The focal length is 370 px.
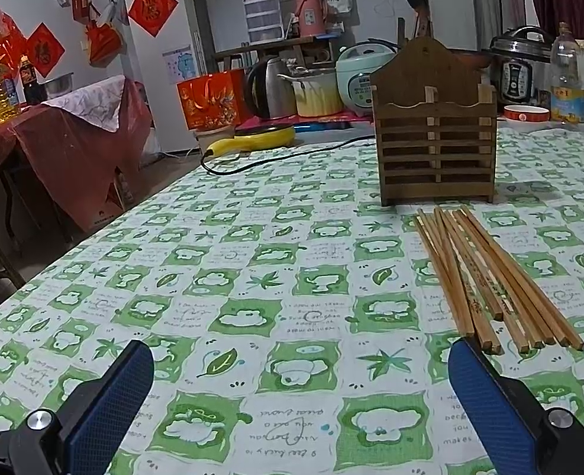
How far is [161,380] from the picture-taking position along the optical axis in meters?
0.200

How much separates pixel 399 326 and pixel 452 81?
33.0 cm

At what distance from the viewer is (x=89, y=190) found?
62.67 inches

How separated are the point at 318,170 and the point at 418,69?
0.230m

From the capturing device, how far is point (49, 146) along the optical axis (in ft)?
4.206

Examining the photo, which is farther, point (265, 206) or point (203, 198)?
point (203, 198)

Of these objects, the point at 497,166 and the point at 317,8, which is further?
the point at 317,8

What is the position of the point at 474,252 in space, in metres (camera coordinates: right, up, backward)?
(0.161, -0.013, -0.294)

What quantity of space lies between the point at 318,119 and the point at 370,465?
1.104 metres

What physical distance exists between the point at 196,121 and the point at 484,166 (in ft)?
6.800

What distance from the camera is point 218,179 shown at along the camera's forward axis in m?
0.623

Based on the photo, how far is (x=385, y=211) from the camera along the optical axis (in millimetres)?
402

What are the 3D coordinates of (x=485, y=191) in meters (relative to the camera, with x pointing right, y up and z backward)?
(0.229, 0.056, -0.387)

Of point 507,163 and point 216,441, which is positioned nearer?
point 216,441

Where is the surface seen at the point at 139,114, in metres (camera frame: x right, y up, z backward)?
(-0.887, 0.713, -1.896)

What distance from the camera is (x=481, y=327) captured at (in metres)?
0.206

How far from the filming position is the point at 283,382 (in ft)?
0.631

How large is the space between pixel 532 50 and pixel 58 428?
1233 millimetres

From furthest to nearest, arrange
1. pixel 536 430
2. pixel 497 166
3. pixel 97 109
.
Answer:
pixel 97 109, pixel 497 166, pixel 536 430

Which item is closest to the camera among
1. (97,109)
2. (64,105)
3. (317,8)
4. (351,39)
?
(64,105)

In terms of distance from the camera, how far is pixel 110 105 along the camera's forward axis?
165.2 cm

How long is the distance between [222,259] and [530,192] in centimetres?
38.3

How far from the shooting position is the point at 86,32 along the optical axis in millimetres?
2320
